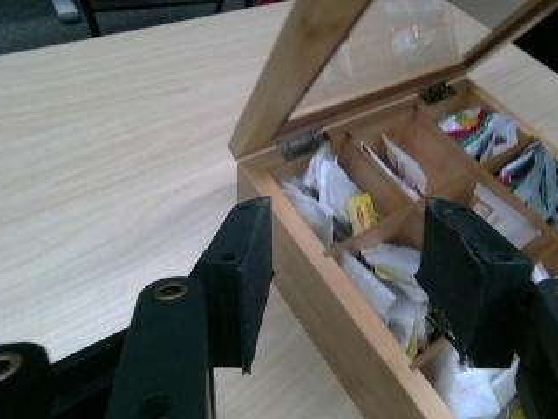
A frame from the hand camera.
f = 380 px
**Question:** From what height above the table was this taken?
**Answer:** approx. 25.1 cm

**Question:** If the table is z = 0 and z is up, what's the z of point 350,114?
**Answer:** approx. 7.8 cm

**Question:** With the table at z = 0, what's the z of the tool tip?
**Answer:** approx. 15.8 cm

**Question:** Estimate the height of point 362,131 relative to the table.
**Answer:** approx. 7.2 cm

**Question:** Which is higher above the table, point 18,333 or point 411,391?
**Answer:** point 411,391

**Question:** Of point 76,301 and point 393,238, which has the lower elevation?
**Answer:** point 76,301

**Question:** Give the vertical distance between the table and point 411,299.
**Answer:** approx. 6.2 cm

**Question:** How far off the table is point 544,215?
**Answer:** approx. 7.6 cm

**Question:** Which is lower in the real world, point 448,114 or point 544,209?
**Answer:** point 448,114

